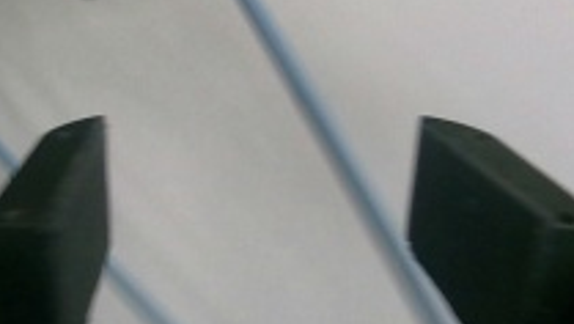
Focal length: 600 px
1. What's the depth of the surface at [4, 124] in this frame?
10.9 inches.
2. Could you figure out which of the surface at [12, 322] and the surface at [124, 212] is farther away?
The surface at [124, 212].
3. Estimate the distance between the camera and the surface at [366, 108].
13.1 inches.
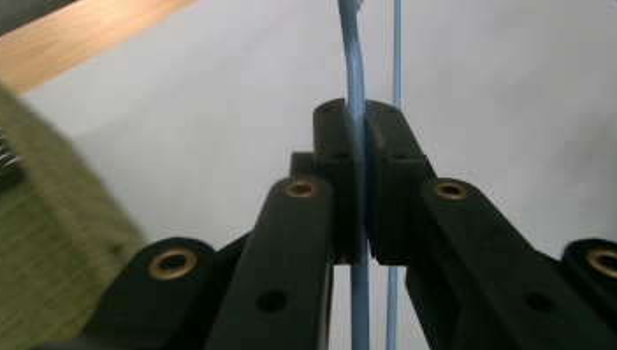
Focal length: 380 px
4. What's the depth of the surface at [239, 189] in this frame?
13.2 inches.
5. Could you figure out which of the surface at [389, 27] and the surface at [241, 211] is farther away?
The surface at [389, 27].
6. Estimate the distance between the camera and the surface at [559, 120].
15.0 inches.
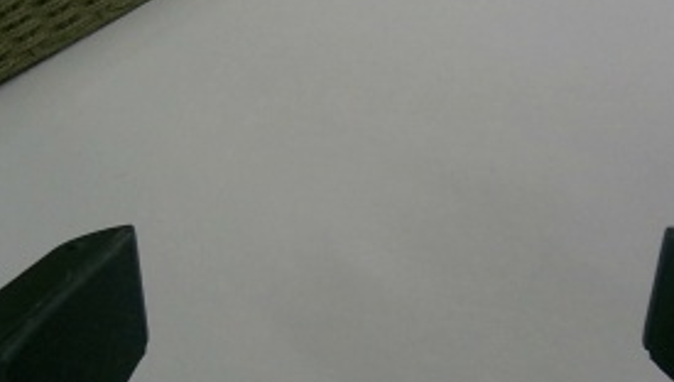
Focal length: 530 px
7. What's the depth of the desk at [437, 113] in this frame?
11.4 inches.
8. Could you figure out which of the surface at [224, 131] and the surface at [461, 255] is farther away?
The surface at [224, 131].
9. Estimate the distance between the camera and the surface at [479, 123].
11.0 inches.
